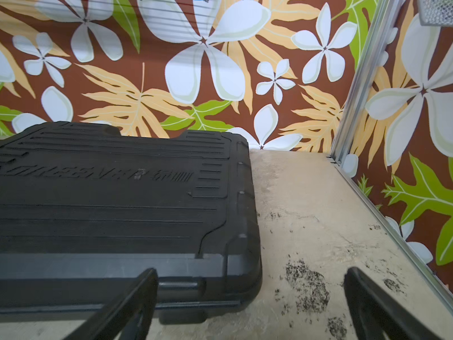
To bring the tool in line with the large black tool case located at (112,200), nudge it left.
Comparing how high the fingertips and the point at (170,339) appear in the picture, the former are higher.
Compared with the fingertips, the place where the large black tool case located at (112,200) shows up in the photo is higher.
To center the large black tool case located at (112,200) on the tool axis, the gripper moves 14.2 centimetres left and 2.5 centimetres down.
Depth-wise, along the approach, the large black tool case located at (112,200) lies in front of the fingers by 9.8 centimetres.
